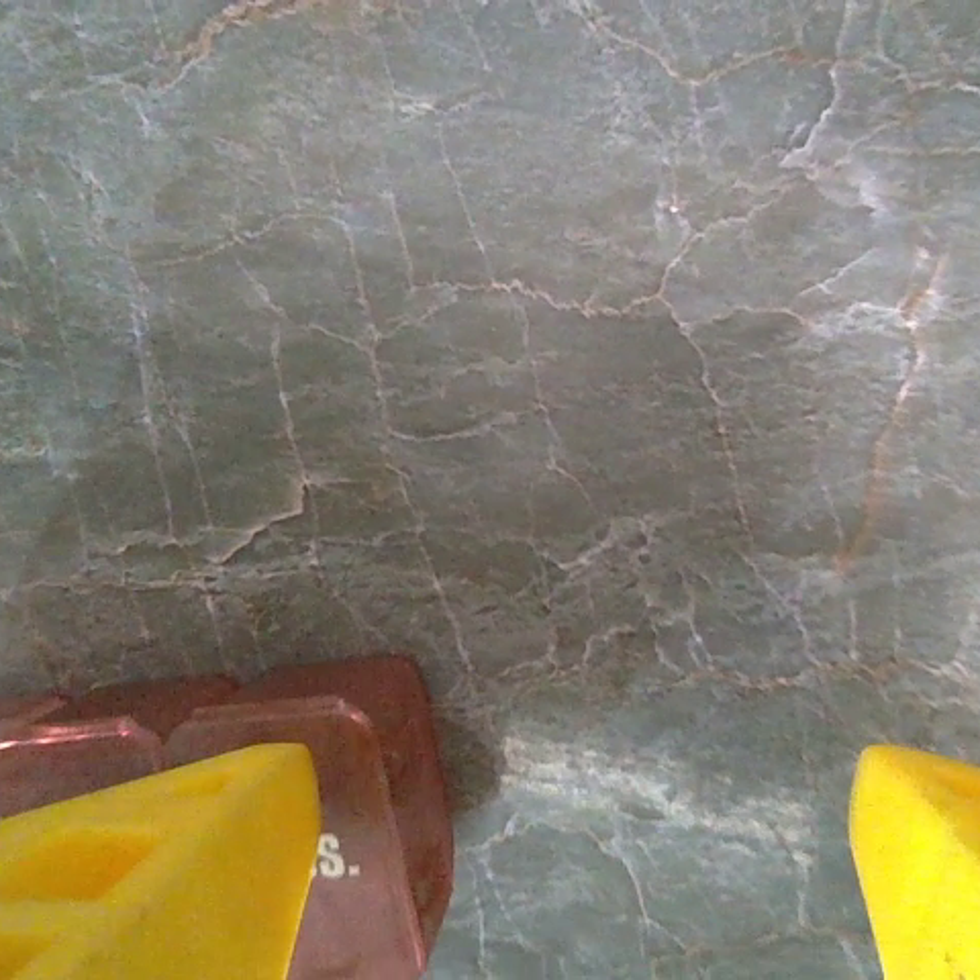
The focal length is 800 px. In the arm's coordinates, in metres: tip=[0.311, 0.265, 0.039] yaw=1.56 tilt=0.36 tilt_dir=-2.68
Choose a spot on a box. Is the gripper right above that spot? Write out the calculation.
Box: at (360, 789)
Spot straight below the gripper: (609, 707)
Offset right in the picture ≈ -0.027 m
Offset up in the picture ≈ -0.002 m
Picture right, in the arm's axes = (cos(yaw), sin(yaw)) = (cos(1.56), sin(1.56)) = (0.011, 1.000)
Picture up, in the arm's axes = (-sin(yaw), cos(yaw)) = (-1.000, 0.011)
Move = offset right × picture right + offset up × picture up = -0.027 × (0.011, 1.000) + (-0.002) × (-1.000, 0.011) = (0.002, -0.027) m
Goal = tip + move = (0.311, 0.265) + (0.002, -0.027) = (0.313, 0.238) m
Distance to move = √(0.002² + (-0.027)²) = 0.027 m
Lined up (within 0.02 m)? 0.027 ≥ 0.02, so no
